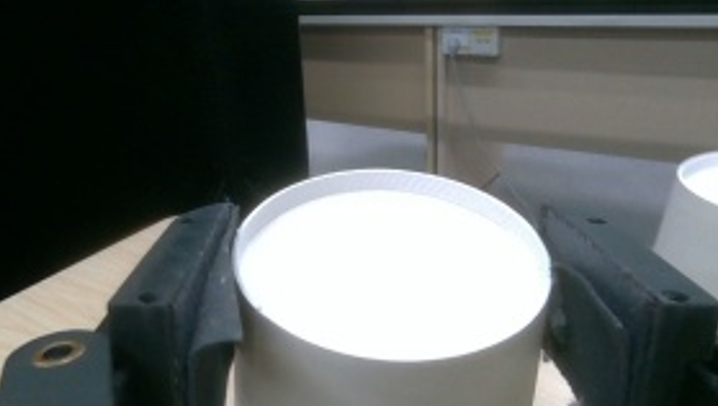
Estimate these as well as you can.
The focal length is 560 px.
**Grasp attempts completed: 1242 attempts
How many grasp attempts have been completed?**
1242 attempts.

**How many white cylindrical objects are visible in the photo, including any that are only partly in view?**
Two.

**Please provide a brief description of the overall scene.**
A white, round object with a raised rim and a very bright top stands between dark jaws at the left and right. A light wooden surface lies beneath, with a large black area at the upper left and a beige partition in the background.

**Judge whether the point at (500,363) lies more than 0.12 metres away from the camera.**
no

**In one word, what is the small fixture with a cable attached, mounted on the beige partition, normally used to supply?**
Electricity.

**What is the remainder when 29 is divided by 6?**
The remainder is 5.

